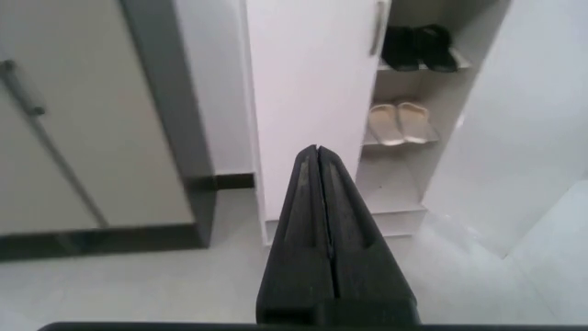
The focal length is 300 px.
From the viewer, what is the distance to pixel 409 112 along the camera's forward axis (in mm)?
1012

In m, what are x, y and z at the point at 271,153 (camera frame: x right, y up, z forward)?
(-0.050, 0.046, 0.805)

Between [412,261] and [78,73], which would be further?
[412,261]

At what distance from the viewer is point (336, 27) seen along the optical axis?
595mm

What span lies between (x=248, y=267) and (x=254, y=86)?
2.235 feet

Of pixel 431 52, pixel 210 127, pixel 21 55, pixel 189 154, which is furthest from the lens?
pixel 210 127

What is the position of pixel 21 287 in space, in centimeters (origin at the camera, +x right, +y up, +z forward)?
(-92.4, -40.2, 103.6)

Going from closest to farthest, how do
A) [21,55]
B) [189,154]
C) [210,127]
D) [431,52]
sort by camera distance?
[21,55] < [431,52] < [189,154] < [210,127]

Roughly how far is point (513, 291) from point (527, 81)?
745 millimetres

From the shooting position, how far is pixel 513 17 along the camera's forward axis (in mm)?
623

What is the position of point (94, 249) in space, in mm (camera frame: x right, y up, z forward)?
(-712, -288, 1091)

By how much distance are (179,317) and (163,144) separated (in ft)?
1.88

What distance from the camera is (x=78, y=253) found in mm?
1099

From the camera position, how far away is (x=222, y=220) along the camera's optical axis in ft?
3.99

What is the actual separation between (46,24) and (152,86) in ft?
0.66

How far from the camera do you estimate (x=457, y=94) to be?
839 millimetres

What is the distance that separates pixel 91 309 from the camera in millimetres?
980

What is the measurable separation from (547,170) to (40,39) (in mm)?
1132

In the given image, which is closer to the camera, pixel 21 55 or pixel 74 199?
pixel 21 55

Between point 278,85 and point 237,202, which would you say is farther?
point 237,202

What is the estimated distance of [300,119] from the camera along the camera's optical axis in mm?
742

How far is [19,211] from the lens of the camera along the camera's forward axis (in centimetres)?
91.8

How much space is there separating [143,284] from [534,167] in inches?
47.98
